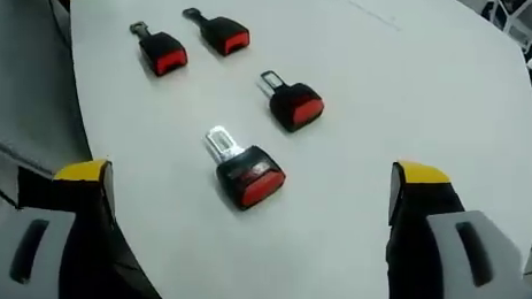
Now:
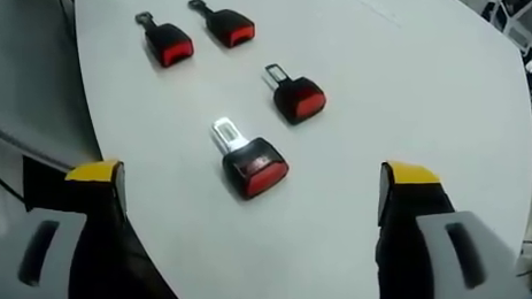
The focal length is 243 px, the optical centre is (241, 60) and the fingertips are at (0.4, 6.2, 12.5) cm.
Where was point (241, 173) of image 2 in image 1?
[236, 183]
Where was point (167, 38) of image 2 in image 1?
[161, 47]
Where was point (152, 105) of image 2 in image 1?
[146, 114]
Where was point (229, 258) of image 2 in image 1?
[225, 269]
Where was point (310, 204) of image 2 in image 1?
[309, 212]
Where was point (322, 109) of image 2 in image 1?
[320, 115]
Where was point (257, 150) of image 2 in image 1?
[253, 158]
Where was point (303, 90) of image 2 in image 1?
[300, 96]
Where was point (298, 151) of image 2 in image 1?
[295, 159]
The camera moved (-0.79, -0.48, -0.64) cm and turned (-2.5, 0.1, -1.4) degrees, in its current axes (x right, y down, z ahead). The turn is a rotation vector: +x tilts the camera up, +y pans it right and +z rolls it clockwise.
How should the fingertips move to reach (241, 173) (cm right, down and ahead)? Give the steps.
In image 1: (236, 183)
Lens distortion: too large to triangulate
Depth by eye ≈ 20.3 cm
Right of the camera ≈ 0.1 cm
Down from the camera ≈ 10.2 cm
Offset = (right, down, depth) − fingertips = (0.1, 10.2, 20.3) − (0.4, 6.2, 12.5) = (-0.3, 4.0, 7.8) cm
If I closed now, would that point be between the fingertips? no
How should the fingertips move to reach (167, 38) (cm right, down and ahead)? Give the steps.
In image 1: (161, 47)
Lens distortion: small
With the camera's turn undone = (161, 47) rotated by (2.5, -0.1, 1.4) degrees = (161, 34)
Disparity in x = 161 − 167 = -6 px, too small to triangulate
Depth by eye ≈ 33.1 cm
Right of the camera ≈ -10.4 cm
Down from the camera ≈ -3.2 cm
Offset = (right, down, depth) − fingertips = (-10.4, -3.2, 33.1) − (0.4, 6.2, 12.5) = (-10.8, -9.4, 20.6) cm
If I closed now, would that point be between the fingertips? no
